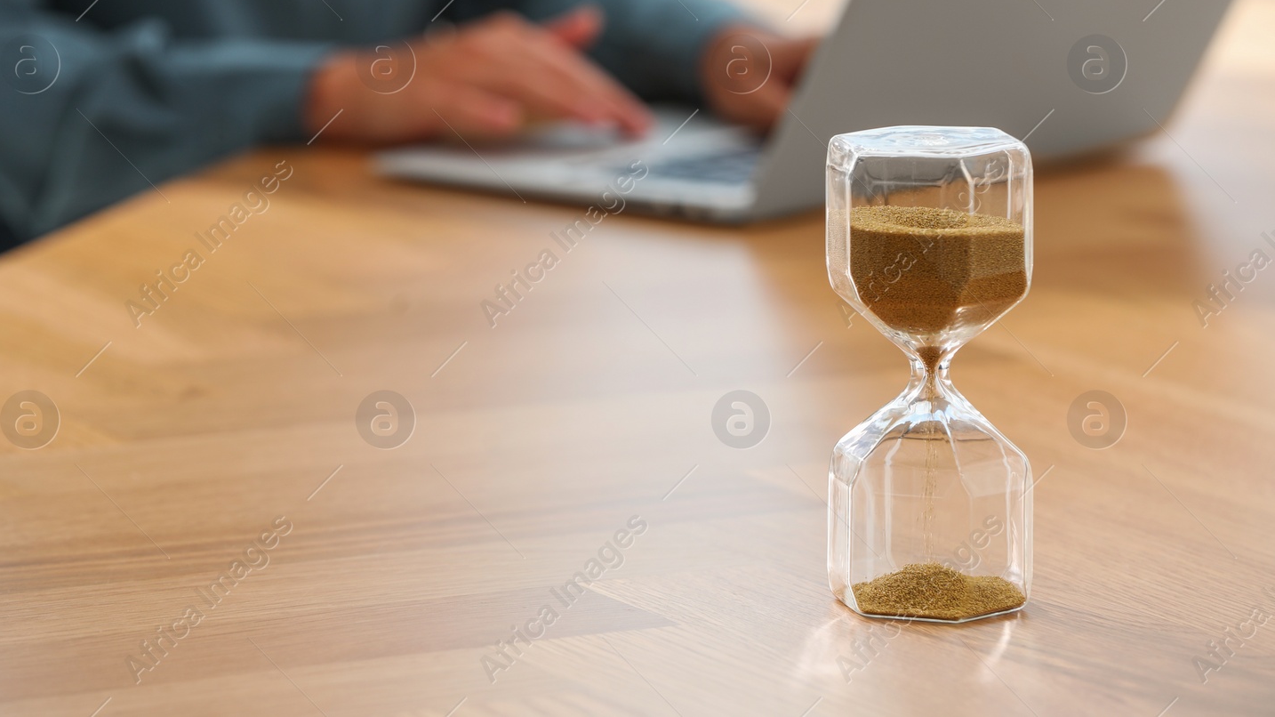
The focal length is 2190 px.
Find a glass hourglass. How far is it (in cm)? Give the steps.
Location: (928, 439)
Opposite edges: (928, 126), (933, 617)
Span in pixels = √((933 − 928)² + (617 − 126)²) = 491 px
Physical span ≈ 13.1 cm
Depth = focal length × physical span ÷ span in pixels = 2190 × 13.1 ÷ 491 = 58.4 cm
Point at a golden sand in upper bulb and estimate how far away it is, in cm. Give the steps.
Location: (935, 265)
Opposite edges: (850, 259), (1026, 270)
Span in pixels = √((1026 − 850)² + (270 − 259)²) = 176 px
Physical span ≈ 4.6 cm
Depth = focal length × physical span ÷ span in pixels = 2190 × 4.6 ÷ 176 = 57.2 cm
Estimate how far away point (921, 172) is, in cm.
58.0
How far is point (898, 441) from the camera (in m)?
0.59
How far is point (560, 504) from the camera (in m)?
0.64
